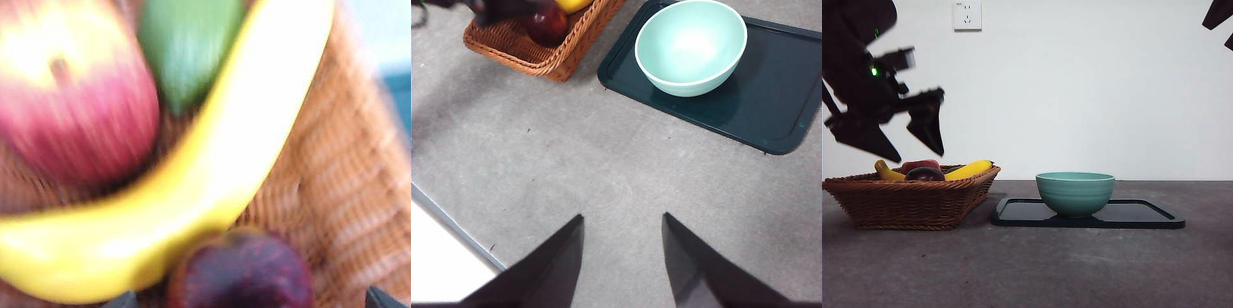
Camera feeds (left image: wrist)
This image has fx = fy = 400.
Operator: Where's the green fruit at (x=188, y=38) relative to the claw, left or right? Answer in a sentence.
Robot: To reach the green fruit at (x=188, y=38), the hand has to go left.
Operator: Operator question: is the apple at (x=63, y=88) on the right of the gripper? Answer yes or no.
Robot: no
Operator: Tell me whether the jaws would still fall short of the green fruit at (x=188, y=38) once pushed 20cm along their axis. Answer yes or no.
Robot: no
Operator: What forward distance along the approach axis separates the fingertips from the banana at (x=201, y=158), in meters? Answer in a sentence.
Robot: The along-axis distance from the fingertips to the banana at (x=201, y=158) works out to 0.073m.
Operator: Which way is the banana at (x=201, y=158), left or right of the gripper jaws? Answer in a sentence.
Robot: To grasp the banana at (x=201, y=158), the jaws have to slide left.
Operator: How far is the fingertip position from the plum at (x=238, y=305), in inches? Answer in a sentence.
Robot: Measured at the fingertips, my distance to the plum at (x=238, y=305) is 0.8in.
